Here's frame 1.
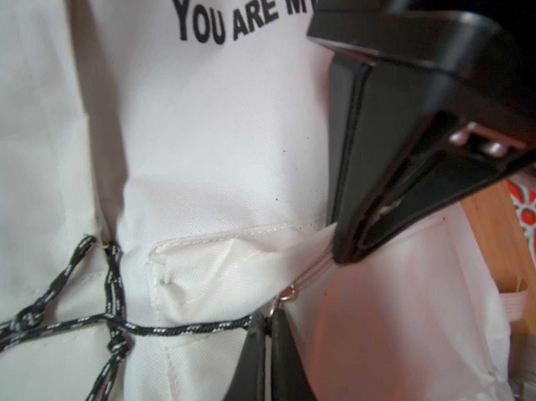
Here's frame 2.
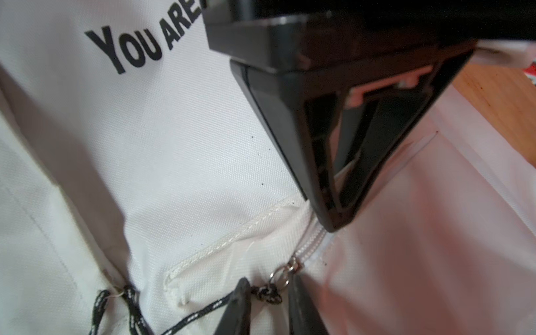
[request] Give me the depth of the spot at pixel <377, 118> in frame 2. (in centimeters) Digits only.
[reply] 8.5
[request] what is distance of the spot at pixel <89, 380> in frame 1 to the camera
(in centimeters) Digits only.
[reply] 10.2
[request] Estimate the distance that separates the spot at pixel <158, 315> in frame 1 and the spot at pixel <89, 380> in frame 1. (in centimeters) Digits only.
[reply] 3.8
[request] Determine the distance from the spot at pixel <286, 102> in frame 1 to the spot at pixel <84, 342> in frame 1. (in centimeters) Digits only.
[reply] 14.8
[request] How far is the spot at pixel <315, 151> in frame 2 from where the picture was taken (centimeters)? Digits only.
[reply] 6.6
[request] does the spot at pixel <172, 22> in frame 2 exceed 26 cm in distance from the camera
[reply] no
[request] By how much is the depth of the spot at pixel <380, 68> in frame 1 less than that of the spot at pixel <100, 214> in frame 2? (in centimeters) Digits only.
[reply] 7.9
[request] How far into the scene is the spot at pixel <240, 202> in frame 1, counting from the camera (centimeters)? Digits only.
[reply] 11.7
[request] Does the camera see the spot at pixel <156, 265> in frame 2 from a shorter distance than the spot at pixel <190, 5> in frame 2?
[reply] yes
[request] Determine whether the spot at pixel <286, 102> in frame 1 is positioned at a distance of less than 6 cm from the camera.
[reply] no
